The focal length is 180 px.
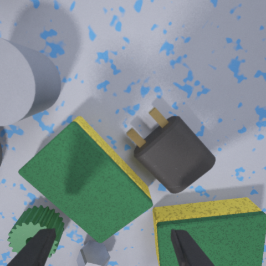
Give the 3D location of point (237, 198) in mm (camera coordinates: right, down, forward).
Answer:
(94, 59, 172)

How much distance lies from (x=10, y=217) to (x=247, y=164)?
0.712 ft

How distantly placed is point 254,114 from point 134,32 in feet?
0.367

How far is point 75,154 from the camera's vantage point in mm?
121

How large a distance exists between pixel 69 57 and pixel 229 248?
195 millimetres

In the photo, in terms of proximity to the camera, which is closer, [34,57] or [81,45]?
[34,57]

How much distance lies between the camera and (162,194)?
16.5 cm

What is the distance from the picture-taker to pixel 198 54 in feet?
0.441

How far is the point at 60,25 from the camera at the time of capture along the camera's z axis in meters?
0.121

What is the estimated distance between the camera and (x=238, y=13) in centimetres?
12.9

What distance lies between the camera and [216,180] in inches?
6.50

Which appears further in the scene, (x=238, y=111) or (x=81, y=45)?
(x=238, y=111)

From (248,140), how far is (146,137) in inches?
3.30

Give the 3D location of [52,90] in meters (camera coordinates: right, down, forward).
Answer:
(-0.053, -0.028, 0.115)

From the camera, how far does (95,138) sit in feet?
0.423

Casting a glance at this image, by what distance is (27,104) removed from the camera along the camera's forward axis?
3.59 inches
